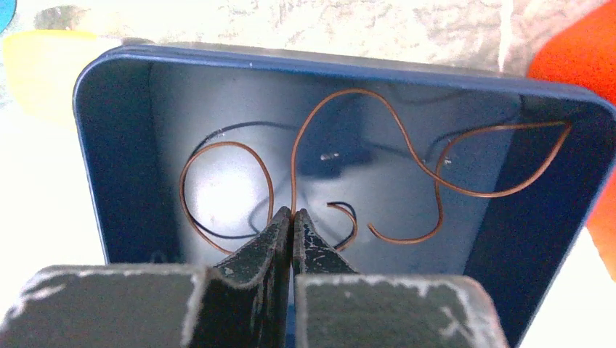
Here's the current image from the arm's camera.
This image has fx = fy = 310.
Q: Based on this photo, what's the distance between the point at (x=465, y=207) and the point at (x=97, y=179)? Report lengths in centimetres. Just the number.
A: 17.9
Q: distance camera the point at (x=97, y=179)
Report lengths in centimetres. Just the number.
A: 11.1
Q: Please determine whether the point at (x=32, y=14) is closer to the camera than the point at (x=31, y=259).
A: yes
Q: What's the camera depth reading for the point at (x=450, y=30)? Report lengths in centimetres. Just the number.
A: 14.2
Q: Please give distance of the point at (x=32, y=14) from the point at (x=450, y=30). Report lengths in centimetres. Just the number.
A: 18.9
Q: Does the point at (x=496, y=217) lie beyond 40 cm of the camera?
A: no
